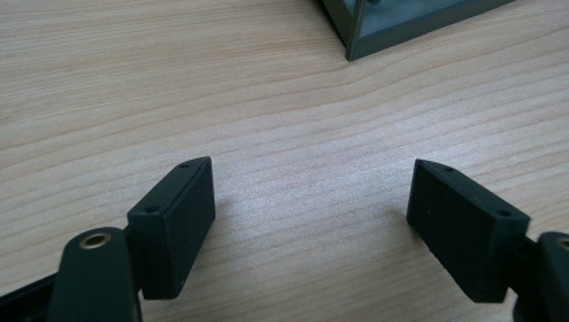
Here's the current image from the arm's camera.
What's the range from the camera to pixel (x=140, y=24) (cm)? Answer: Roughly 16.0 centimeters from the viewpoint.
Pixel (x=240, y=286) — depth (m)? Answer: Looks like 0.099 meters.
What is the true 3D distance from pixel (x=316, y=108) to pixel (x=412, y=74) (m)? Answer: I'd say 0.053 meters.
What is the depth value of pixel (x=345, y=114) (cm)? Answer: Approximately 13.2 centimeters.
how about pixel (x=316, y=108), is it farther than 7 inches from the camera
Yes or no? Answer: no
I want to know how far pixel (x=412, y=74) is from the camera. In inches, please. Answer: 5.6 inches or so.
